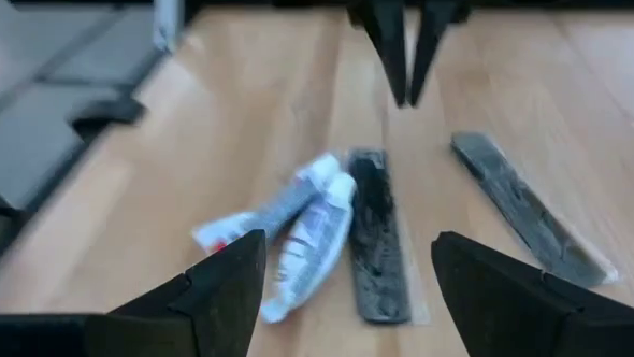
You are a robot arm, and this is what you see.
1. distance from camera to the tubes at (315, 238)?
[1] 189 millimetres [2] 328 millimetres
[1] 189 millimetres
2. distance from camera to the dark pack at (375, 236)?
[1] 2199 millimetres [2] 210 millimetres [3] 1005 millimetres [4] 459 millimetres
[2] 210 millimetres
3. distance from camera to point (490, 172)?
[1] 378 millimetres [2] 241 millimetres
[2] 241 millimetres
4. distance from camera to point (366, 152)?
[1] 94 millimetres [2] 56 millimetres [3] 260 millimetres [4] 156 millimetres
[3] 260 millimetres
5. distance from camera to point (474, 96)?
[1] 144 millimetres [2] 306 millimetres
[2] 306 millimetres
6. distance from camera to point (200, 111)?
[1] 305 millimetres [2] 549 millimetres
[1] 305 millimetres
